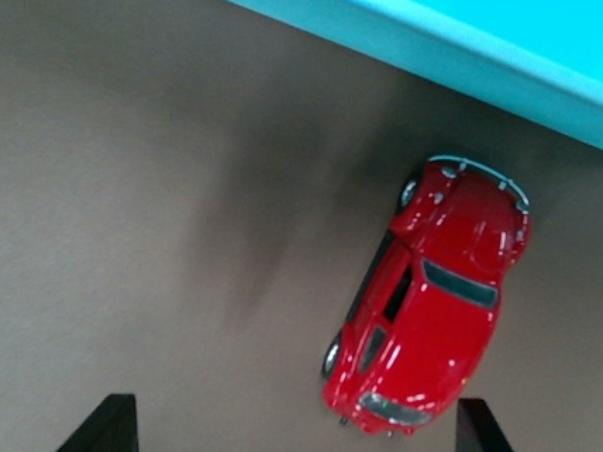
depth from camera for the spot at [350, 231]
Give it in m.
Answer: 0.208 metres
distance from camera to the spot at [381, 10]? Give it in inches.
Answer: 4.0 inches
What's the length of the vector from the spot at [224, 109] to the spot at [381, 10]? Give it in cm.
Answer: 10.3 centimetres
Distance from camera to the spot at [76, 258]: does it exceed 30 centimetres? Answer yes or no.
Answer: No
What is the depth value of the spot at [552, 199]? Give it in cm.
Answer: 21.2 centimetres
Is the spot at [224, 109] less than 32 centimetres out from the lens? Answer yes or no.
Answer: Yes
